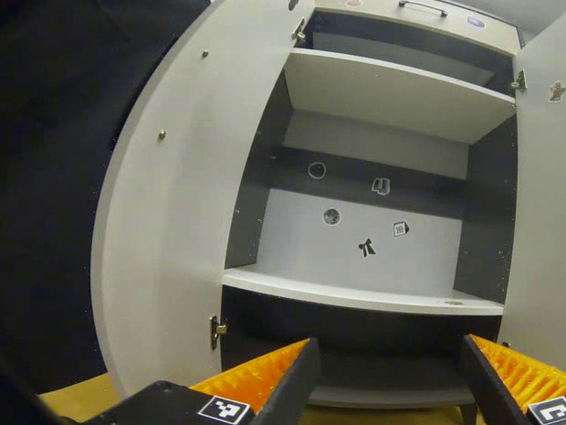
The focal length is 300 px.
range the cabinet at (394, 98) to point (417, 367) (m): 0.675
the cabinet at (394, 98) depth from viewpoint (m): 0.555
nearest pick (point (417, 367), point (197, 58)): point (197, 58)
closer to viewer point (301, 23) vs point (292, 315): point (301, 23)
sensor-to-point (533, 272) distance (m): 0.295
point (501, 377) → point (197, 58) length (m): 0.335
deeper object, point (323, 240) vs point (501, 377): point (323, 240)
